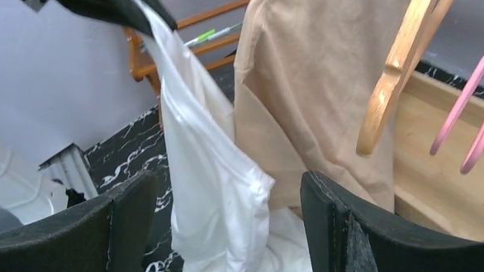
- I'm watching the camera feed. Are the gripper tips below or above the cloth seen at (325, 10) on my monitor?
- The gripper tips appear below the cloth seen at (325, 10) in the picture.
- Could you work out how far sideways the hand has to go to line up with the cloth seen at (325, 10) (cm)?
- Roughly 9.3 cm right.
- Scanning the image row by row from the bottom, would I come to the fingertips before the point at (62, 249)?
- No.
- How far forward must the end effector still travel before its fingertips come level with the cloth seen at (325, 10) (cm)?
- About 22.9 cm.
